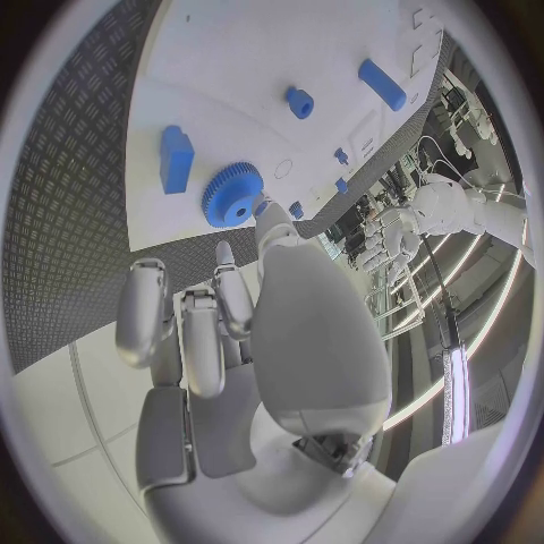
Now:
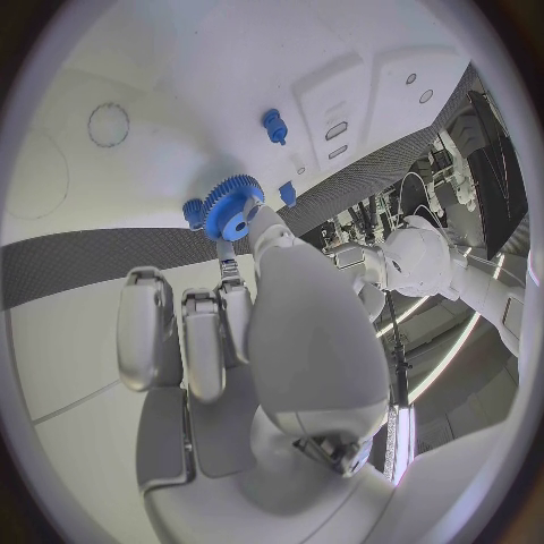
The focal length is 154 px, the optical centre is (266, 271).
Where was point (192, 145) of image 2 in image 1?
[307, 173]
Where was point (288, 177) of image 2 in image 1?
[341, 175]
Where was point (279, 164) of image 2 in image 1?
[338, 171]
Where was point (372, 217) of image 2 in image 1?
[401, 180]
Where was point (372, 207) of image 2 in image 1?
[399, 172]
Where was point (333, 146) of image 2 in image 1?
[365, 150]
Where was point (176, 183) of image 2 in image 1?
[294, 193]
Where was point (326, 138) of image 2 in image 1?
[362, 149]
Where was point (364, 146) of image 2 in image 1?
[382, 141]
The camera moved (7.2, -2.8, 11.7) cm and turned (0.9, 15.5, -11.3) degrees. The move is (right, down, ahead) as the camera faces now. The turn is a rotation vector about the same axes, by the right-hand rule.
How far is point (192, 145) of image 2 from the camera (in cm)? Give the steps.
Match in image 1: (307, 173)
Lens distortion: too large to triangulate
Depth ≈ 8.2 cm
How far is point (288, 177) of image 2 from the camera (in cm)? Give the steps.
Match in image 1: (341, 175)
Lens distortion: too large to triangulate
Depth ≈ 17.4 cm
